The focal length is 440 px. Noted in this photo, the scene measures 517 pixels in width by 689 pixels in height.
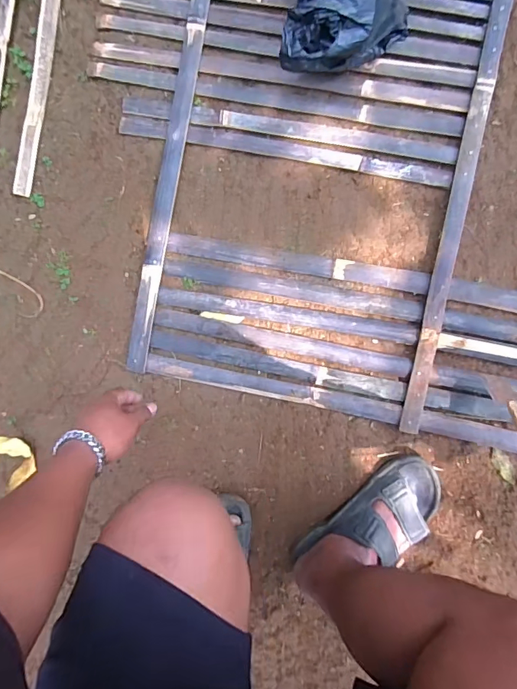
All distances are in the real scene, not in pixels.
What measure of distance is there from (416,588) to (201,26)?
846mm

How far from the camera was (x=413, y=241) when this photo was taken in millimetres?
715

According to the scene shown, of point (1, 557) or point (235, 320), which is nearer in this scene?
point (1, 557)

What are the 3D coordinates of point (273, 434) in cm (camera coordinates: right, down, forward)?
(2.7, 15.5, 76.5)

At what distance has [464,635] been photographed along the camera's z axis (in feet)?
1.28

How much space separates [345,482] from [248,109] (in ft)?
2.15

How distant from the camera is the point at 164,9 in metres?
0.70

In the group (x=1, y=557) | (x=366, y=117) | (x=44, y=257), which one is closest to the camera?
(x=1, y=557)

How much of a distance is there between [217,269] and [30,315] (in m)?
0.34

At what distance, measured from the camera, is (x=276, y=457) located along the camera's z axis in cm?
76.5

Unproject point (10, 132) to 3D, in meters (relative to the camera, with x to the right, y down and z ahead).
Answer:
(-0.433, -0.372, 0.752)

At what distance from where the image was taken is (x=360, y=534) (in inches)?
27.39

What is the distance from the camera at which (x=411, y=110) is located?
26.91 inches

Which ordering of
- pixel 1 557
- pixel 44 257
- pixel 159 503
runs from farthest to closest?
pixel 44 257
pixel 159 503
pixel 1 557

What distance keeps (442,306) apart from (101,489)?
66.7cm

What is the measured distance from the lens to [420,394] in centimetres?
71.0

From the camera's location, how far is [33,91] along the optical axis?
0.74m

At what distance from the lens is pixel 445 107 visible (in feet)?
2.21

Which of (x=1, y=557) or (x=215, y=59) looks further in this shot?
(x=215, y=59)

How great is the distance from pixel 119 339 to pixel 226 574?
0.49 m

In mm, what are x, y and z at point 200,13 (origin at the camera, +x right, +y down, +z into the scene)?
(-96, -543, 689)
